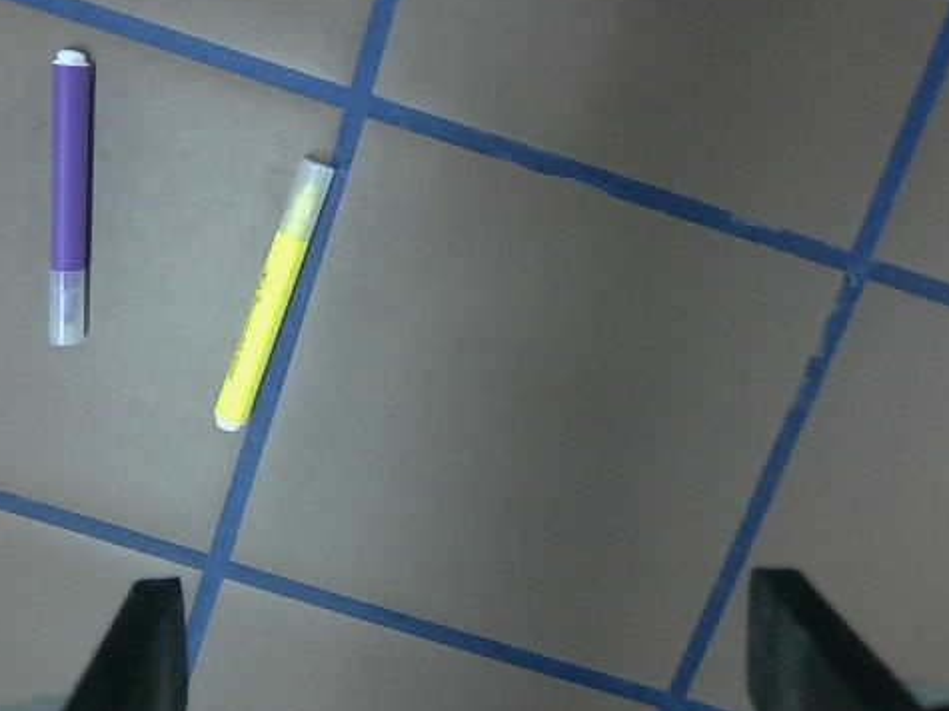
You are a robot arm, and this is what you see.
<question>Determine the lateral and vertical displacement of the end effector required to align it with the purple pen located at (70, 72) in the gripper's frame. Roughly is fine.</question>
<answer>Go 6 inches left and 4 inches up.</answer>
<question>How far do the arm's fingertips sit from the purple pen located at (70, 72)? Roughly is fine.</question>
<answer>The purple pen is 12 inches away.</answer>
